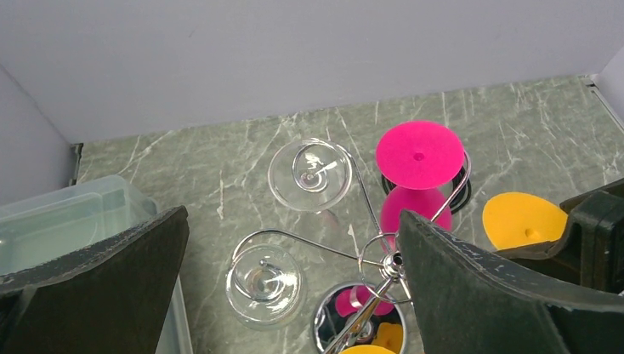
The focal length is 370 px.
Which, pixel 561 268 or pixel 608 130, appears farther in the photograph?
pixel 608 130

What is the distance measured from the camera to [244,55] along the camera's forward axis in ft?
2.14

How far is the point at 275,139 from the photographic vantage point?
750 millimetres

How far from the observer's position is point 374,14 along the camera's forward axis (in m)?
0.63

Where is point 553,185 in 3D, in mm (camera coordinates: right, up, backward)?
(456, -15, -696)

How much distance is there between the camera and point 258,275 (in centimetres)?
26.9

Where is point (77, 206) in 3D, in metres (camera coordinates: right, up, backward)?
(-0.282, -0.035, -0.435)

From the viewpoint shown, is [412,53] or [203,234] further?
[412,53]

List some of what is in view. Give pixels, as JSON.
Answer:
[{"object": "hanging clear glass", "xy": [263, 279]}]

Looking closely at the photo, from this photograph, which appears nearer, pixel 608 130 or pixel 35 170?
pixel 35 170

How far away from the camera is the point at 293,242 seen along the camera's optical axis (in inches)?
25.18

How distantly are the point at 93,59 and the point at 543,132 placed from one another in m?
0.87

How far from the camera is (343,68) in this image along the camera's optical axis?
71.5 cm

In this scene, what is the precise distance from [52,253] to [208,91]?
40.2 cm

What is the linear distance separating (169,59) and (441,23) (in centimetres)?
49.3

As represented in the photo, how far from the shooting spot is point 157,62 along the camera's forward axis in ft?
2.08

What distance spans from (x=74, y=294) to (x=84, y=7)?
0.61 metres

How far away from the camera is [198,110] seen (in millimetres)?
741
